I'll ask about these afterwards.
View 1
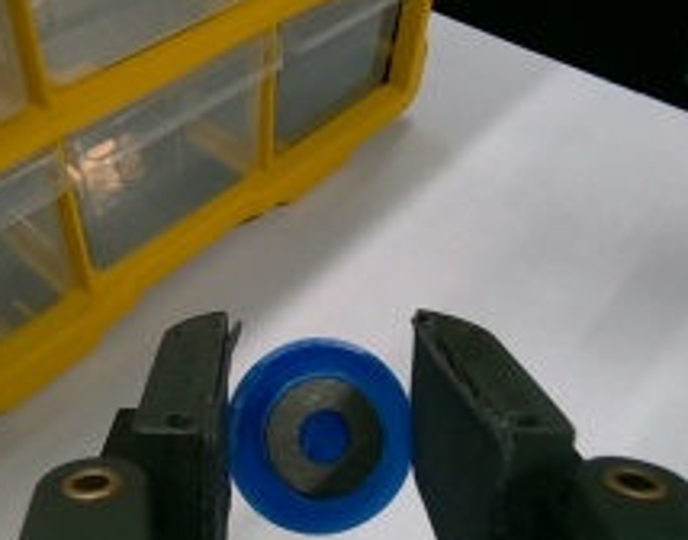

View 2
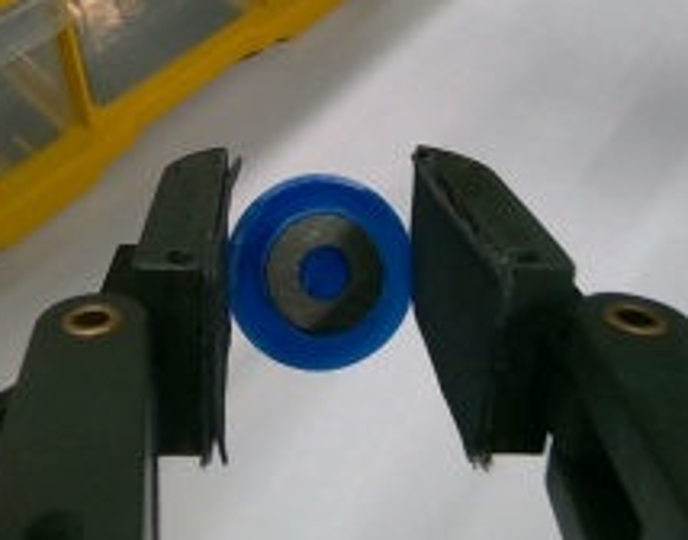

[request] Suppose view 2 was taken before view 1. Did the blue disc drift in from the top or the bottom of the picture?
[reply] The top.
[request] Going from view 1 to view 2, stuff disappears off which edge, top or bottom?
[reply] Top.
